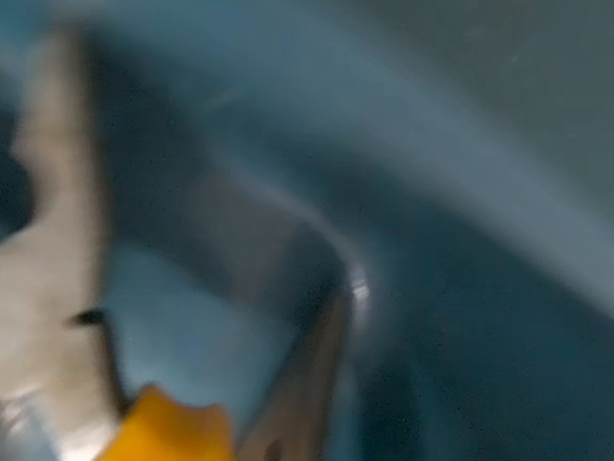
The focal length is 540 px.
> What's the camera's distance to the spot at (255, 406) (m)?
Roughly 0.124 meters.
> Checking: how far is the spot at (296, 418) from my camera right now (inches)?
Approximately 4.6 inches.
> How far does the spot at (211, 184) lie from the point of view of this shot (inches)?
Maybe 4.1 inches.
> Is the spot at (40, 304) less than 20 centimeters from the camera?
Yes.
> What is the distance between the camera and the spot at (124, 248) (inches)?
Roughly 3.9 inches.
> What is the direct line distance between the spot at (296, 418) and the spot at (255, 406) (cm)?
Around 1.2 centimeters, point to point.
